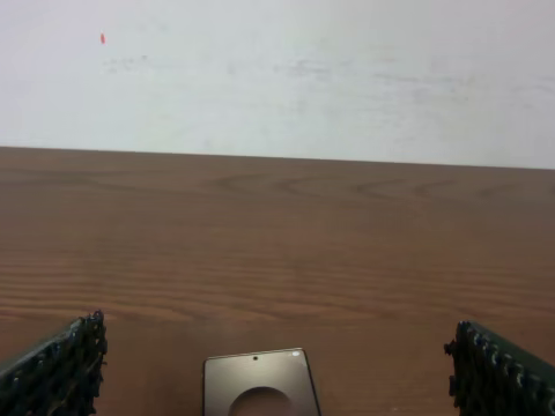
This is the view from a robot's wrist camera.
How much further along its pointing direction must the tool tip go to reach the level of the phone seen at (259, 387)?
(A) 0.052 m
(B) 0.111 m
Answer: B
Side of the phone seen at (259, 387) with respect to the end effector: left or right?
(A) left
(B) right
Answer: A
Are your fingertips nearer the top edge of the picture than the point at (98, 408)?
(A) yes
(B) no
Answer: A
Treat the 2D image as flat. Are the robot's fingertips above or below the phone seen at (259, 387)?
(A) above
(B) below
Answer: A
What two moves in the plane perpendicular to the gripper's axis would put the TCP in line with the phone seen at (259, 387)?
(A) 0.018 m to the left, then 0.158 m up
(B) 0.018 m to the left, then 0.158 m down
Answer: B
